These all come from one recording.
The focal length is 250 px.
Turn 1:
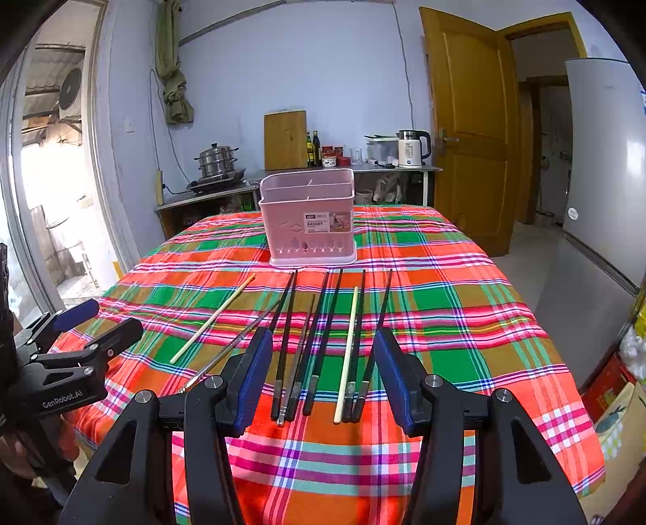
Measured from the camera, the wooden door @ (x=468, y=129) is 125.2 cm away.
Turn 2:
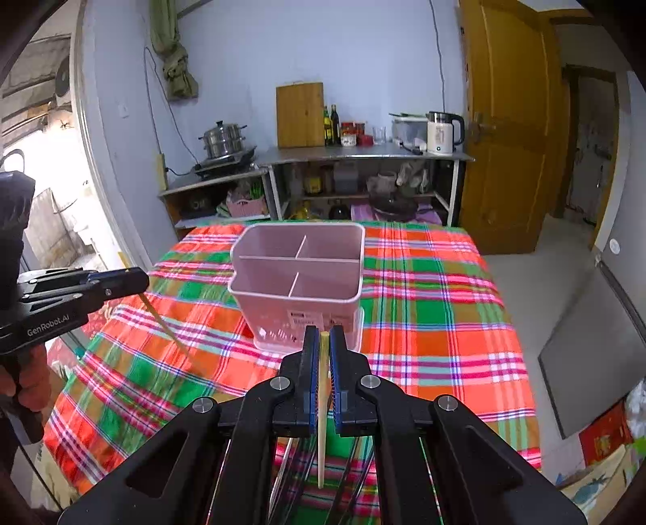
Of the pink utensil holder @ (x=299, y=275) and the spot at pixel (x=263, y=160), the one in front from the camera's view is the pink utensil holder @ (x=299, y=275).
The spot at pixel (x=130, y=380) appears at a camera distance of 27.6 cm.
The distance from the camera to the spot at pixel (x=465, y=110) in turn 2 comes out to 122.2 cm.
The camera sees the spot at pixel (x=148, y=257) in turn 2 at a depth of 122.0 cm.
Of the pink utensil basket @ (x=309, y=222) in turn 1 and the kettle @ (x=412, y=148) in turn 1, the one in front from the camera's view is the pink utensil basket.
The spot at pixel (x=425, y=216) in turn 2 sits 133.7 cm from the camera.
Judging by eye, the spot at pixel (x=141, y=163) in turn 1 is 113.1 cm from the camera.
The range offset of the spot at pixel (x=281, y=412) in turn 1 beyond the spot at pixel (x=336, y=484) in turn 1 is 6.0 cm.
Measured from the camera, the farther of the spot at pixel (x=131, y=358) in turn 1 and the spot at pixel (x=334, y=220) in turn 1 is the spot at pixel (x=334, y=220) in turn 1.
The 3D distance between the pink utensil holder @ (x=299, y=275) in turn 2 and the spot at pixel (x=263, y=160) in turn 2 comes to 116.9 cm.
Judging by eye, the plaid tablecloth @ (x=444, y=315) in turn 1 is 25.9 cm from the camera.
